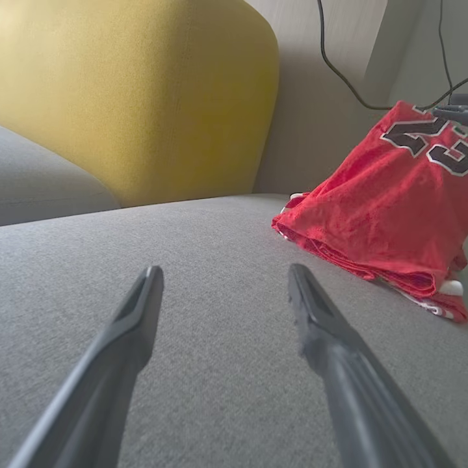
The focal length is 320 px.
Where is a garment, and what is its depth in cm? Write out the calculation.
Position in the image: (392, 208)
Opposite edges: (365, 279), (443, 119)
Apparent span = sqrt((443 - 365)^2 + (279 - 119)^2) = 178 px
Actual span: about 16.3 cm
Depth = focal length * actual span / apparent span = 320 * 16.3 / 178 = 29.3 cm
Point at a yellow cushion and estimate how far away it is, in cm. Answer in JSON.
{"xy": [112, 97], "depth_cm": 52.7}
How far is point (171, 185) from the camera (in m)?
0.54
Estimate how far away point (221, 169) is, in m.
0.60
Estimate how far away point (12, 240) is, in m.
0.22
